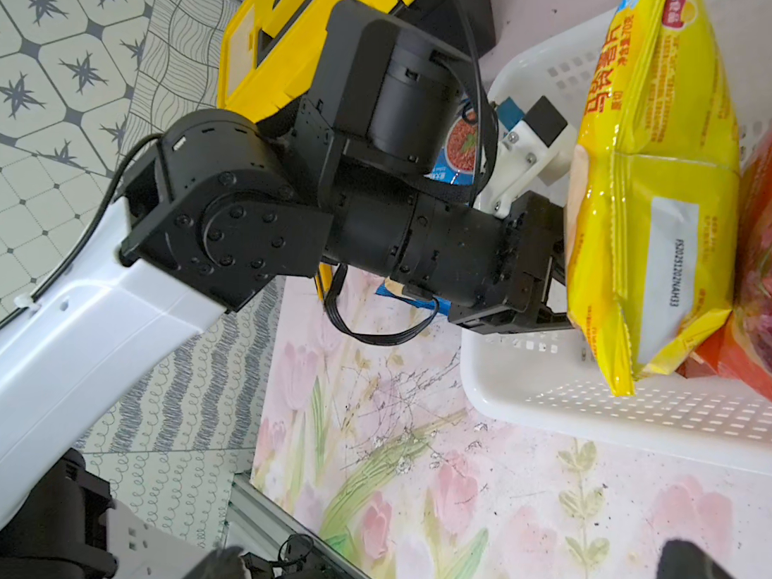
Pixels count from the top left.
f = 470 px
Q: So in this frame, is the yellow bag seen at (652,202) off to the left or the right of the gripper?
A: right
Q: Does 3.5 inches of forward motion undershoot the yellow bag seen at (652,202), in terms of where the gripper's fingertips end up?
A: yes
Q: Which vertical direction in the image leads the gripper away from the yellow bag seen at (652,202)?
A: down
